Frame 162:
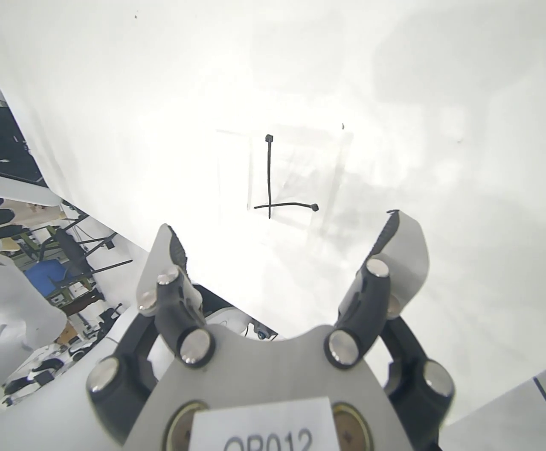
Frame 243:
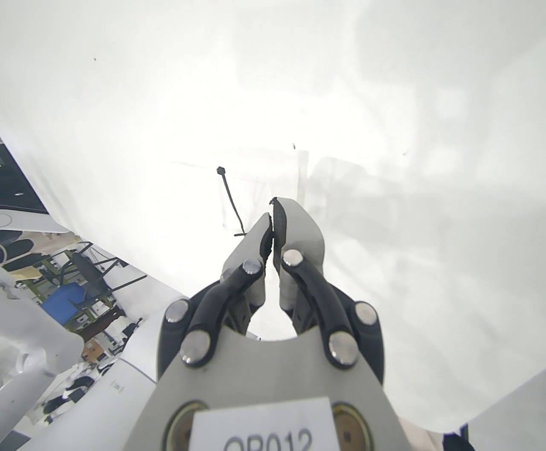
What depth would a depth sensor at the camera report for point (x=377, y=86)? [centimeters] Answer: 10.9 centimetres
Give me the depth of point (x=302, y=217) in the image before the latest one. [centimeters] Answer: 19.4 centimetres
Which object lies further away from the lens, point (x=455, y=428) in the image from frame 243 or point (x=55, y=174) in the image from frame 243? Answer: point (x=55, y=174) in the image from frame 243
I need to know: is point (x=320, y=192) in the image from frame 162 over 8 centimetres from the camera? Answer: yes
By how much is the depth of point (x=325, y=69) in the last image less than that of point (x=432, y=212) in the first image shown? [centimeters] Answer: 2.4 centimetres
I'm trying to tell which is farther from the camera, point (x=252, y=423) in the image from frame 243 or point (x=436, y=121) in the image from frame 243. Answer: point (x=436, y=121) in the image from frame 243
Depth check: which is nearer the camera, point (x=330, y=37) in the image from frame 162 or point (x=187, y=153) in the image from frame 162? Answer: point (x=330, y=37) in the image from frame 162
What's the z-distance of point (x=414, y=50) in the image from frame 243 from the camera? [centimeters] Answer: 9.6 centimetres
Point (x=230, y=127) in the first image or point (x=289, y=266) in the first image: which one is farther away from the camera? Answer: point (x=289, y=266) in the first image
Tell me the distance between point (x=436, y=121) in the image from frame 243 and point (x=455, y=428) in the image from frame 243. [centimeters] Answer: 29.1 centimetres
